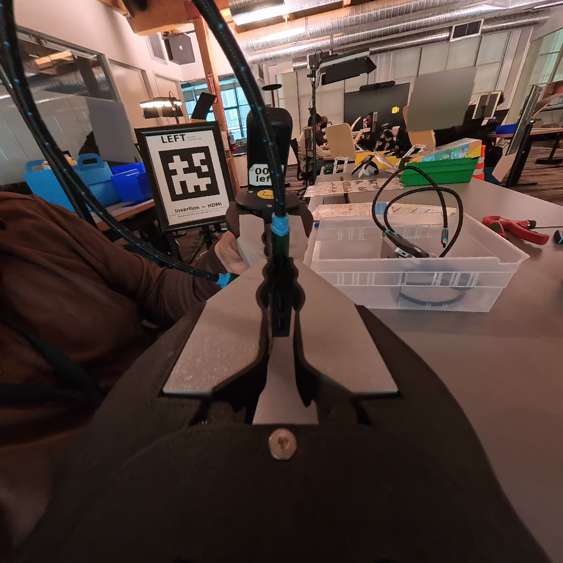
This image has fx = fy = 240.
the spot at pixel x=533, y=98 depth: 1.23 metres
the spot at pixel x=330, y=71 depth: 1.38 metres
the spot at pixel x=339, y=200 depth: 1.06 metres
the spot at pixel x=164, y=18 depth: 3.92 metres
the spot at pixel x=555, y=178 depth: 3.59 metres
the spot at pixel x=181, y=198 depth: 0.74 metres
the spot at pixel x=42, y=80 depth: 3.11 metres
